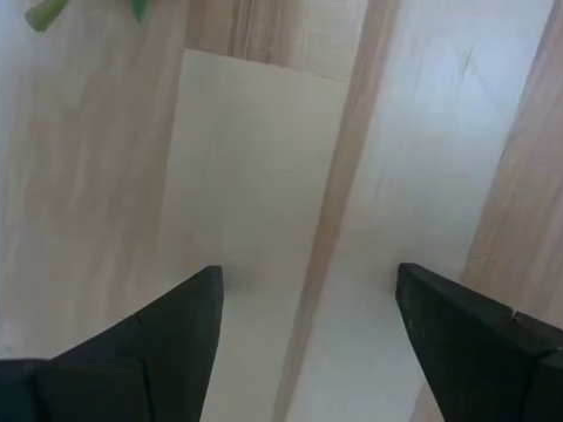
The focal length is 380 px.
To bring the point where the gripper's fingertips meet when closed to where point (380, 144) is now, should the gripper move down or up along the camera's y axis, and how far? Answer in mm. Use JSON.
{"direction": "up", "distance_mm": 35}

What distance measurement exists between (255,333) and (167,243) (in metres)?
0.035

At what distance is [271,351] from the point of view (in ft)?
0.354

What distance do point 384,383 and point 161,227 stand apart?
7.7 cm

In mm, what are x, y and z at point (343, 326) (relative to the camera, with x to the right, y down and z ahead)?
(17, 32, 106)

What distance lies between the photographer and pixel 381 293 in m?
0.103

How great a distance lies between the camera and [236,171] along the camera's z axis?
0.095m

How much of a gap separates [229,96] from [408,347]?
0.083m

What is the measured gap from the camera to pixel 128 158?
0.095m

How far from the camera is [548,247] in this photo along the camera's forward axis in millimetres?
99

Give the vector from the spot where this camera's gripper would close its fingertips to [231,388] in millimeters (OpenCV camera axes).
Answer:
(-24, 33, 2)

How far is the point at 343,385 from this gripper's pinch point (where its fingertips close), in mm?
33

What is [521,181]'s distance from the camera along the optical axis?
3.73 inches

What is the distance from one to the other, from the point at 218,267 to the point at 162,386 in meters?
0.042

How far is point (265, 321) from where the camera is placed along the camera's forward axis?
0.106 meters

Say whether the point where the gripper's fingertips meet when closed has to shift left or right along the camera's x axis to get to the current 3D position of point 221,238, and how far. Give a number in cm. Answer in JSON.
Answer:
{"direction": "left", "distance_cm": 2.5}

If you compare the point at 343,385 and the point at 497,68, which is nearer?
the point at 497,68

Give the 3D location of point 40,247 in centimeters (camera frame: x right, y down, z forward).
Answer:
(-6.6, 1.0, 10.2)

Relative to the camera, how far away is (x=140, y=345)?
0.061 metres

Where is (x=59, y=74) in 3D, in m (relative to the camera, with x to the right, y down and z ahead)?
(-0.054, -0.033, 0.090)

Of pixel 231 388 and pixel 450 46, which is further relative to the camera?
pixel 231 388

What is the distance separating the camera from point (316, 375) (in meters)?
0.110

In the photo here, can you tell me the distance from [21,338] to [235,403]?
66 millimetres

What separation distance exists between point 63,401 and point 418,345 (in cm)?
8.2

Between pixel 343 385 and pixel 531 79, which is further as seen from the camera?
pixel 343 385
